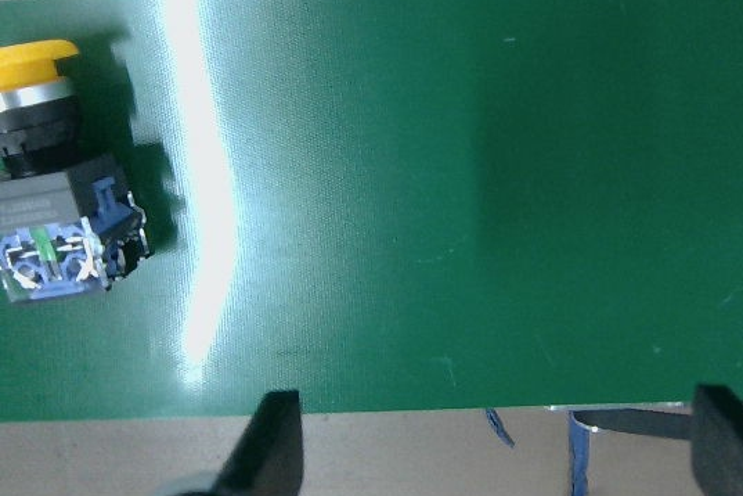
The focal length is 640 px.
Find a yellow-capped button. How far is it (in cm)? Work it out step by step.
Pixel: (25, 63)
Opposite edges: (34, 41), (41, 82)
Apparent span = √((41 - 34)² + (82 - 41)²) = 42 px
Real span ≈ 1.3 cm
Depth = focal length × real span / apparent span = 640 × 1.3 / 42 = 19.8 cm
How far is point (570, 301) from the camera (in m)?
0.215
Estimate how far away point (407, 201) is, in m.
0.214
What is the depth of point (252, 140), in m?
0.213
